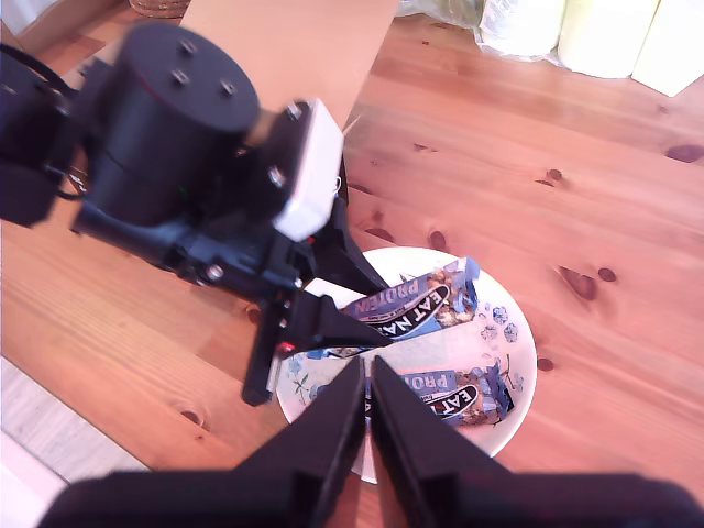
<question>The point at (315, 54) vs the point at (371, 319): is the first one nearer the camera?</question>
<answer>No</answer>
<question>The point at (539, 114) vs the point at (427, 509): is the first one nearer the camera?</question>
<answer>No</answer>
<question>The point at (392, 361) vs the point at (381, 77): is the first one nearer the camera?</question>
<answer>Yes</answer>
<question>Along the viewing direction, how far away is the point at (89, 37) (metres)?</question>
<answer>0.773 meters</answer>
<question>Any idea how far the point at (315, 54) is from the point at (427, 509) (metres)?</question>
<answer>0.462 meters</answer>
